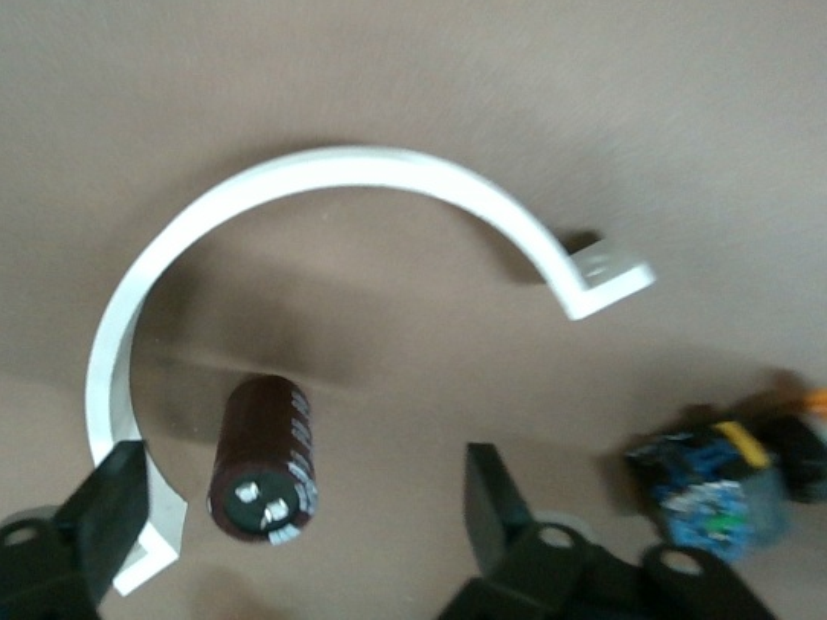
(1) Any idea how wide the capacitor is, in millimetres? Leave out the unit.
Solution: 27
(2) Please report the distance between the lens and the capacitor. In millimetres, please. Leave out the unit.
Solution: 154
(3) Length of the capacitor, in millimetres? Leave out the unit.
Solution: 50
